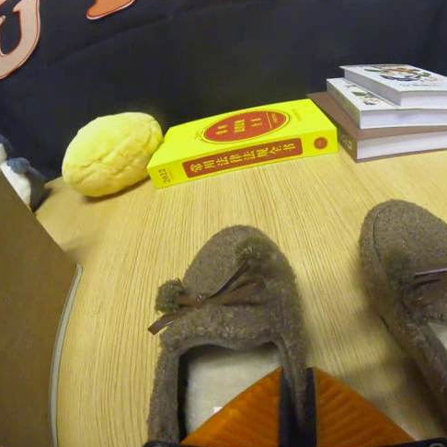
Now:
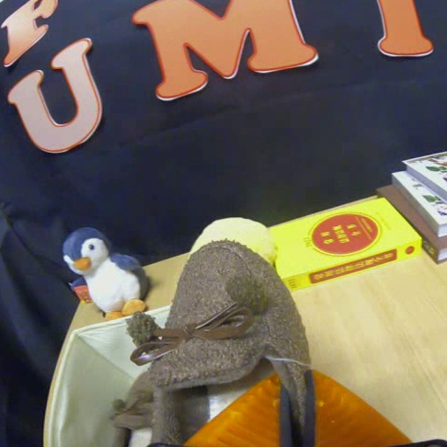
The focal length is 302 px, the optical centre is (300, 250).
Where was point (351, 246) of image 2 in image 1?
[244, 135]
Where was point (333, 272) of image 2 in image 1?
[214, 163]
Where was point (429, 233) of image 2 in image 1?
[351, 126]
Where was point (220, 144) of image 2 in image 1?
[140, 53]
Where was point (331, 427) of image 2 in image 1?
on the gripper
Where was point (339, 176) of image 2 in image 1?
[268, 85]
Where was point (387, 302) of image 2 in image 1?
[270, 200]
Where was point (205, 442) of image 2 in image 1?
on the gripper
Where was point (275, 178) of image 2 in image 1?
[194, 86]
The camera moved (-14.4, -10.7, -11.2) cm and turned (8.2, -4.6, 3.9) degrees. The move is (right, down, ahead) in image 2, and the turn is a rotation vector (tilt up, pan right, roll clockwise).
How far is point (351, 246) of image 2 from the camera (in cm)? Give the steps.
Same point in image 1: (244, 135)
Lens distortion: too large to triangulate
Estimated depth ≈ 52.0 cm
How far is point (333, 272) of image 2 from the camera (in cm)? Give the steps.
Same point in image 1: (214, 163)
Lens distortion: too large to triangulate
Estimated depth ≈ 50.7 cm
